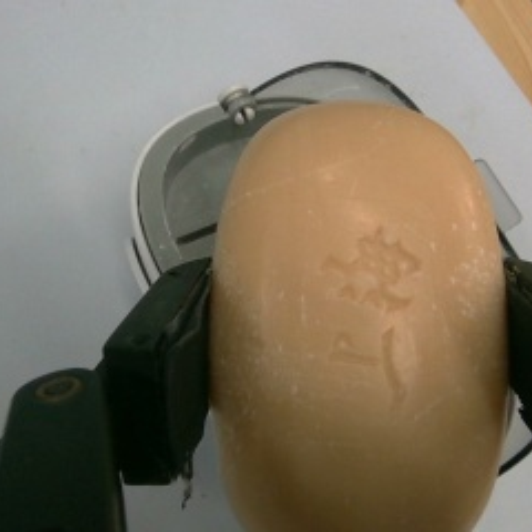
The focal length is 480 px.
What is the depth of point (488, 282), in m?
0.085
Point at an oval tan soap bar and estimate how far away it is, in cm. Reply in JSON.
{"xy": [357, 353], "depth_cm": 7.5}
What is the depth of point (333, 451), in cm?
7.4
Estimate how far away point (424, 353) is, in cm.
7.7
